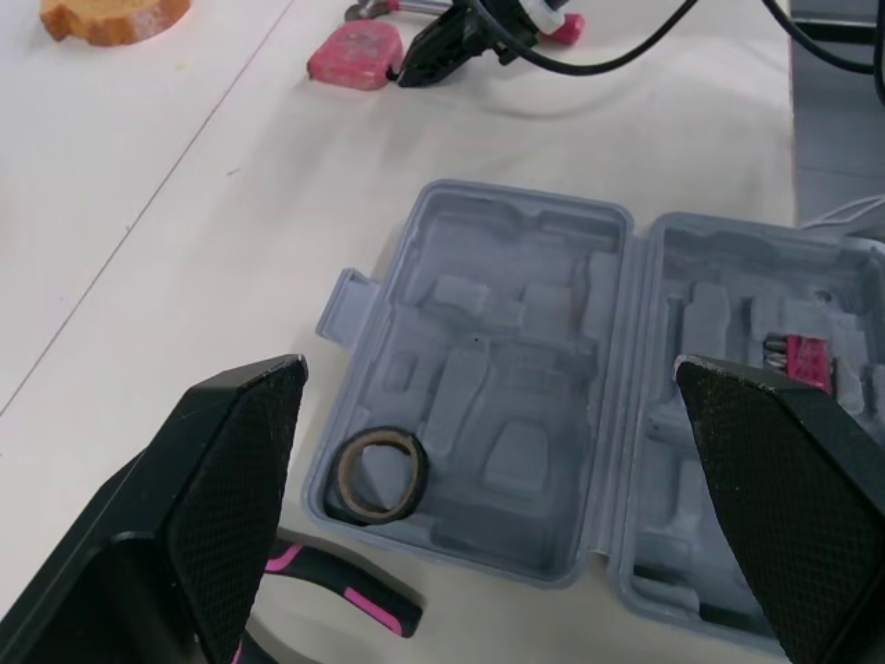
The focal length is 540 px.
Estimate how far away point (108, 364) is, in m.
0.299
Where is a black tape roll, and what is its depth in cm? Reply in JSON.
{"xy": [354, 511], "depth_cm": 22.9}
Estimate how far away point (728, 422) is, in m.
0.085
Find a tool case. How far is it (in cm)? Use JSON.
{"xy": [527, 325], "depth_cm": 27.2}
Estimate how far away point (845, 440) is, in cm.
6.5
